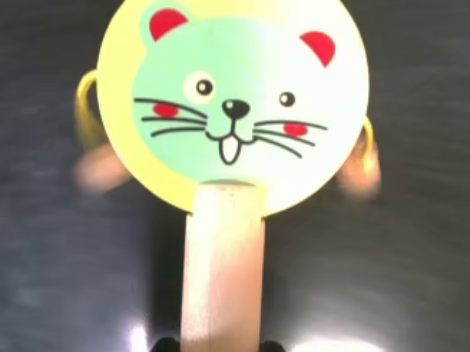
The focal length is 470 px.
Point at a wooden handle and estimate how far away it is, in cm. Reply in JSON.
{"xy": [225, 226], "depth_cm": 8.4}
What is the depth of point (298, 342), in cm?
17.2
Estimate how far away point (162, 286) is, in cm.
17.2
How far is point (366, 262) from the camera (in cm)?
17.3
